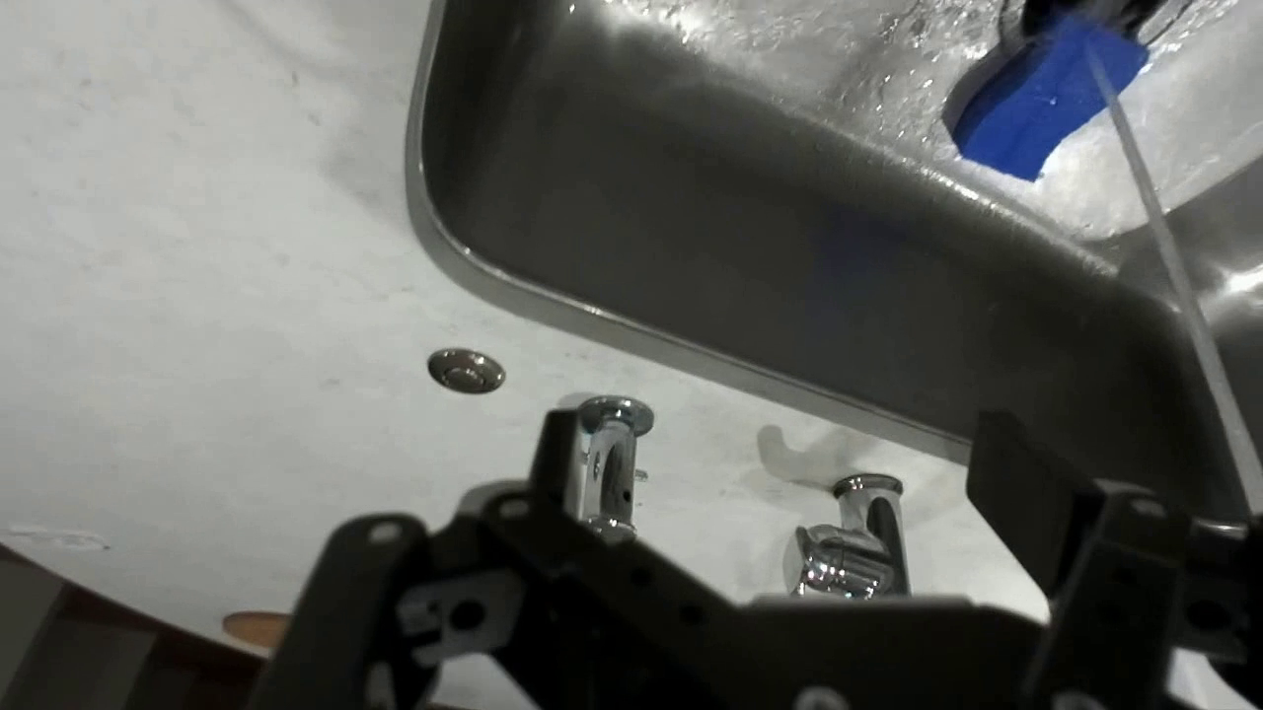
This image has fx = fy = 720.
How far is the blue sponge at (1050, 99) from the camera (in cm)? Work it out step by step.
Physical span ≈ 6.9 cm
Endpoints: (1012, 61), (1079, 127)
Span in pixels = sqrt((1079 - 1012)^2 + (127 - 61)^2) = 94 px
Distance = focal length * physical span / span in pixels = 720 * 6.9 / 94 = 52.9 cm
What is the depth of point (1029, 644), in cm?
8.9
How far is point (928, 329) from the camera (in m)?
0.553
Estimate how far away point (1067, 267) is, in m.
0.660
